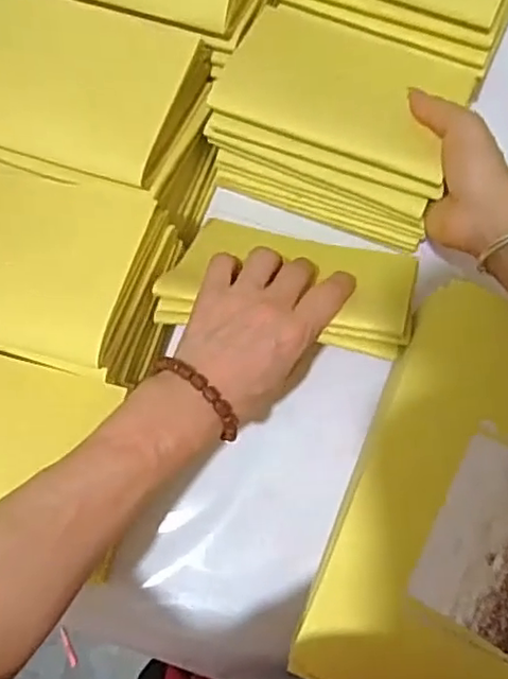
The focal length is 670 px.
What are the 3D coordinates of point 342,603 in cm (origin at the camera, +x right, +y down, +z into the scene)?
(4.7, 14.0, 34.7)

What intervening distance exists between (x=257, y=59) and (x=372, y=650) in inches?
14.90

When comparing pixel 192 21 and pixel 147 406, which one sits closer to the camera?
pixel 147 406

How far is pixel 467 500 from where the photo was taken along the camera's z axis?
1.173 feet

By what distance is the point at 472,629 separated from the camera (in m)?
0.342

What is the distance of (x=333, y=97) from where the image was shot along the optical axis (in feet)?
1.509

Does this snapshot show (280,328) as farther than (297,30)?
No

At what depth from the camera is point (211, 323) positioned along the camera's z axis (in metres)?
0.385

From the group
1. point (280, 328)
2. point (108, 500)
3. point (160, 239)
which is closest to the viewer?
point (108, 500)

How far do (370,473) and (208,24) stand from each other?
12.10 inches

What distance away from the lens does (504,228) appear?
14.60 inches

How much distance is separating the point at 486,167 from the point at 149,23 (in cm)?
24.3

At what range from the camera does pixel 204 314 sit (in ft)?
1.279

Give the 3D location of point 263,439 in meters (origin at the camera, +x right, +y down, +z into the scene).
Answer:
(0.007, 0.074, 0.488)

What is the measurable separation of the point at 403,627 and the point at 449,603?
28 mm

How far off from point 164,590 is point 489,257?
0.307m

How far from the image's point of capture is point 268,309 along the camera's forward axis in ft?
1.257

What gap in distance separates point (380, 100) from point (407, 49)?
51 millimetres

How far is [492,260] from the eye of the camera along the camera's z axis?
0.379m

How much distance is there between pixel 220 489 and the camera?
48.3 cm

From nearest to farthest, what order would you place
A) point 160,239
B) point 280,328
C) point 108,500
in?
point 108,500 < point 280,328 < point 160,239

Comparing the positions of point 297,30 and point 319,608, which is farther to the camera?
point 297,30

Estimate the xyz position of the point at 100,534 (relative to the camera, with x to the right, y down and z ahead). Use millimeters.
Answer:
(-76, 96, 326)
